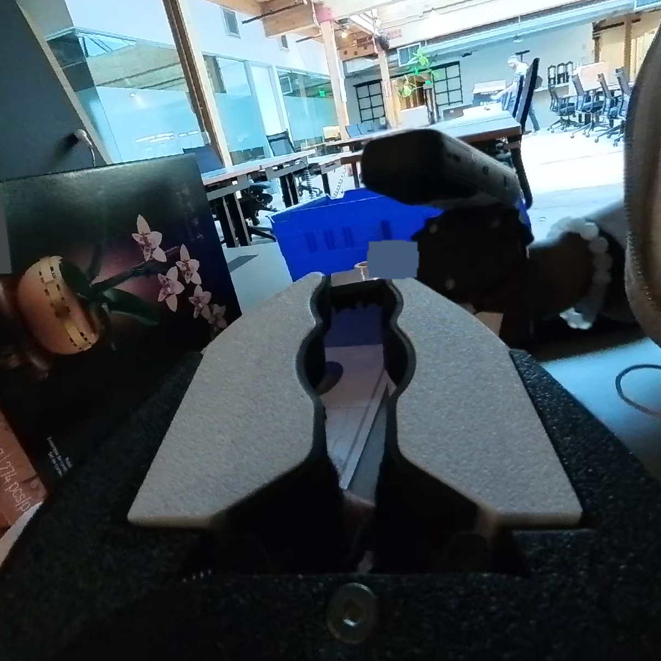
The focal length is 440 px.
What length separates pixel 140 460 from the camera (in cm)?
7.5

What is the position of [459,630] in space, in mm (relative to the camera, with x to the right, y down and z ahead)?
(14, 33, 49)

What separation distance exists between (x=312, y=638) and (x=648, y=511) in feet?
0.164

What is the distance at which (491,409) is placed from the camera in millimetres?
79

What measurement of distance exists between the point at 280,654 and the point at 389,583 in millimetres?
14

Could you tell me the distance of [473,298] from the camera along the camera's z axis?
243 mm

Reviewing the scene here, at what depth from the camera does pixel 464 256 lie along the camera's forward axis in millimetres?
252

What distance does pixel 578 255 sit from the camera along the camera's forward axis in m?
0.255

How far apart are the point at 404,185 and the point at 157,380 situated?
0.831ft

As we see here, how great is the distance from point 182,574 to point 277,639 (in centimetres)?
1.7

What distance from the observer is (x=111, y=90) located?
455.4 centimetres

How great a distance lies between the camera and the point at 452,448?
73 mm

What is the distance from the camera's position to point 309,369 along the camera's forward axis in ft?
0.330

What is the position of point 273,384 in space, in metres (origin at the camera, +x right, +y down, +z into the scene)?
(-0.011, 0.010, 0.088)

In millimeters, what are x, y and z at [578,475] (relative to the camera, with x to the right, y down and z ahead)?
(39, 22, 68)

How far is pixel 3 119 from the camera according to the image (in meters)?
0.381
